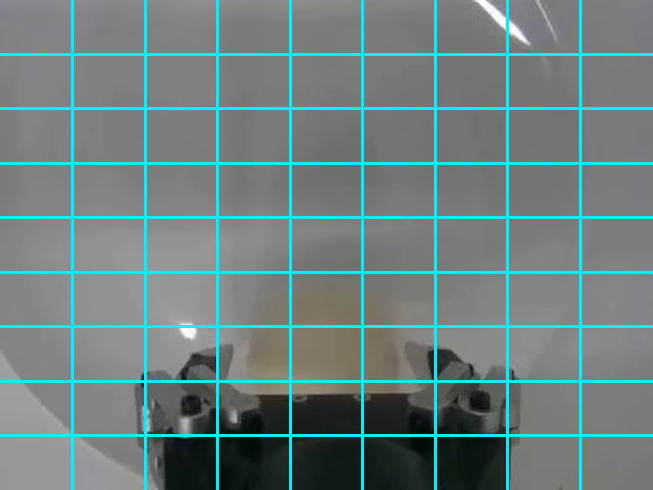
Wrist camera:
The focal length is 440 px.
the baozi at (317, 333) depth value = 9.4 inches
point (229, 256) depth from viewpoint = 9.0 inches
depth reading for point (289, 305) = 9.3 inches
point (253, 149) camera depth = 8.8 inches
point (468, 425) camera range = 5.8 inches
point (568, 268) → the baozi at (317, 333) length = 5.4 inches
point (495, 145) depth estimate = 9.3 inches
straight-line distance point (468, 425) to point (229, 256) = 5.5 inches
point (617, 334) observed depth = 10.8 inches
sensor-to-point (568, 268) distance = 9.4 inches
